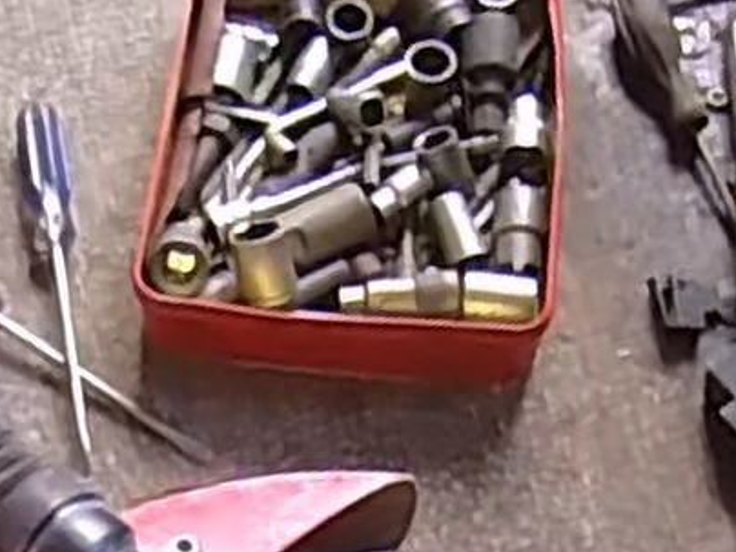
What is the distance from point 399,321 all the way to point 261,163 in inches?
5.17

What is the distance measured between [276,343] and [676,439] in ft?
0.70

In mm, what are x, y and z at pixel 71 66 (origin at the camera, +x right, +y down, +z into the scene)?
(-178, -126, 816)

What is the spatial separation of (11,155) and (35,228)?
0.06 meters

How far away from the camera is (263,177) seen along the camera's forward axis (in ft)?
2.50

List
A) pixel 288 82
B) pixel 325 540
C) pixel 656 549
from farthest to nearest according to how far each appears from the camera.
1. pixel 288 82
2. pixel 656 549
3. pixel 325 540

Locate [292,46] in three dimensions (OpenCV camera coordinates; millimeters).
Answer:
(-45, -135, 800)

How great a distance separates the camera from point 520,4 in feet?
2.60

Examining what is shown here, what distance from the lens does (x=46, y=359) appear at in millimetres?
713

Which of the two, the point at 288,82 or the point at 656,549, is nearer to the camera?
the point at 656,549

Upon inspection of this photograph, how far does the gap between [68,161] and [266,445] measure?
21.1 cm

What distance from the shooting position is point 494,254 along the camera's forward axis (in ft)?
2.40

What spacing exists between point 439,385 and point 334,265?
0.09 meters

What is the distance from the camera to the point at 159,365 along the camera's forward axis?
2.327 feet

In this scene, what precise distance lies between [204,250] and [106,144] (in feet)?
0.38

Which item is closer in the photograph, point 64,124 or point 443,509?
point 443,509

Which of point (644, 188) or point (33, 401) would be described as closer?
point (33, 401)

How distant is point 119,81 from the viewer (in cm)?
81.1

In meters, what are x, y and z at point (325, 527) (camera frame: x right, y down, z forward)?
(-0.018, 0.105, 0.567)

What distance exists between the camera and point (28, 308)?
0.73 m

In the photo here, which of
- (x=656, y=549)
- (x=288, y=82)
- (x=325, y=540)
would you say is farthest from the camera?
(x=288, y=82)

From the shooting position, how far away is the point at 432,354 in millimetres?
710

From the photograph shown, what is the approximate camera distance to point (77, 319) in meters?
0.72
